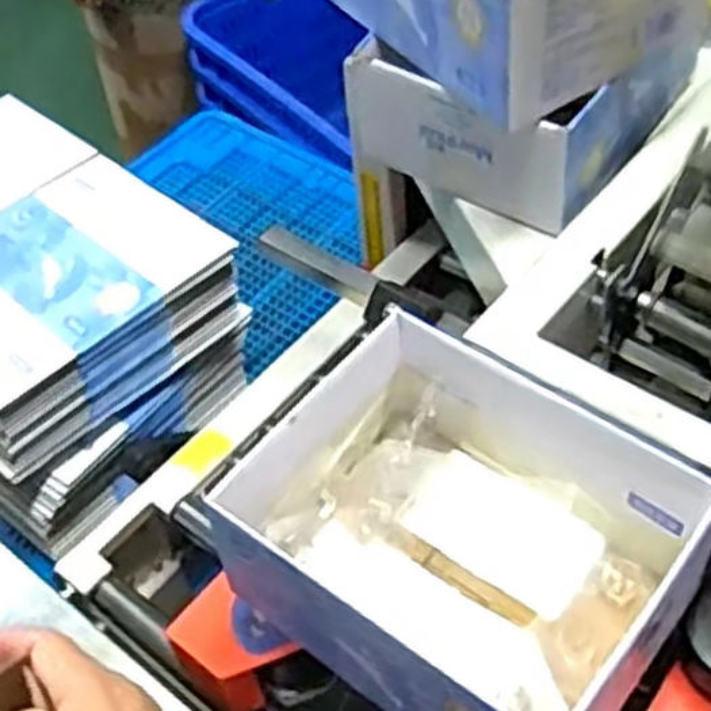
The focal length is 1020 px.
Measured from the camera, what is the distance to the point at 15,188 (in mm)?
1148

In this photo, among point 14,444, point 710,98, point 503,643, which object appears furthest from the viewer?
point 14,444

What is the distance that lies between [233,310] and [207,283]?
0.248 feet

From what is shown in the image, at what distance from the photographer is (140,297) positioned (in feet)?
3.406

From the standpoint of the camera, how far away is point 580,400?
67.6 cm

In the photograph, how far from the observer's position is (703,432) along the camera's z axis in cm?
63.7

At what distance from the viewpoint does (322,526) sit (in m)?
0.688

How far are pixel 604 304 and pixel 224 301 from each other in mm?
502

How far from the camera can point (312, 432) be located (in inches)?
27.16

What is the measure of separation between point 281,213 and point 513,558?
0.903 m

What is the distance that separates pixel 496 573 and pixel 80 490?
1.779 feet

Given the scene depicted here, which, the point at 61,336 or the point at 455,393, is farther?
the point at 61,336

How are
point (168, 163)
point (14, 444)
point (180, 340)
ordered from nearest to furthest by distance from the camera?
point (14, 444) → point (180, 340) → point (168, 163)

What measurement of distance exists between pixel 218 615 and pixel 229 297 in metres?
0.468

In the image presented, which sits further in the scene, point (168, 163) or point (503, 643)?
point (168, 163)

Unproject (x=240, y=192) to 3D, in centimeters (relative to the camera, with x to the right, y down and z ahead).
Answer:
(-17.3, -24.5, 151.8)

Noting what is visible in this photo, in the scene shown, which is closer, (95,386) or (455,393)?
(455,393)

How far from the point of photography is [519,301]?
0.723 metres

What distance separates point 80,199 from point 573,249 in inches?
23.95

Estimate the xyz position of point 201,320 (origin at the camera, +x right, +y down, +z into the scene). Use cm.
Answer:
(-17.1, -3.9, 112.2)

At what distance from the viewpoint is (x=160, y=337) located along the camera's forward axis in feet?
3.523

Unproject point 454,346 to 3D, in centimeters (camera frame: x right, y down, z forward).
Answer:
(6.9, -0.7, 71.1)

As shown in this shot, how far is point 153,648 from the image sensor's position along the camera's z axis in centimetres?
82.6
